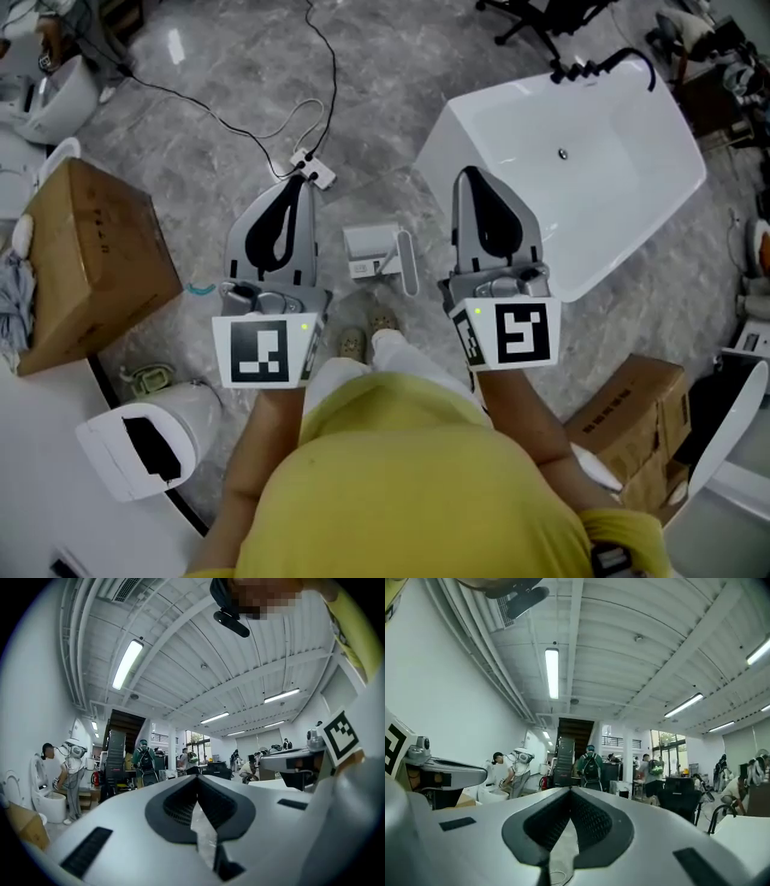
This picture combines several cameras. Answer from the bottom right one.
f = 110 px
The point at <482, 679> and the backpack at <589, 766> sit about 2.60 m from each other.
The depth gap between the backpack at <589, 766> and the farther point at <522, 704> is 0.65 m.
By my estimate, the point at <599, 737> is 3.43 m from the camera.
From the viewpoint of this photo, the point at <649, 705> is 2.72 m away.
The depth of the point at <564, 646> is 1.43 m.
